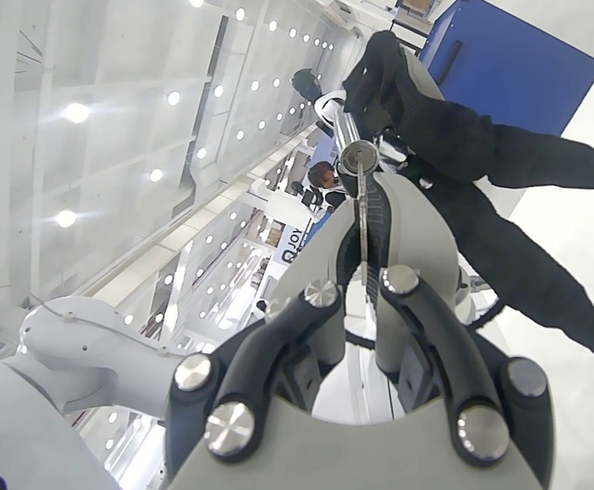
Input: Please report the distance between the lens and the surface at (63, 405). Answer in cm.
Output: About 45.0 centimetres from the camera.
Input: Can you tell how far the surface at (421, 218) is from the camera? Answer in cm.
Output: Around 10.2 centimetres.
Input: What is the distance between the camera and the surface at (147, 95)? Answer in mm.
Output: Approximately 4170 millimetres.
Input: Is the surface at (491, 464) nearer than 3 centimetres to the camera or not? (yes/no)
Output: no
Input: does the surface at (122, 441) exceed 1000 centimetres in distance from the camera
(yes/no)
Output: no
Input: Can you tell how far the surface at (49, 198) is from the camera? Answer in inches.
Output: Roughly 147.1 inches from the viewpoint.
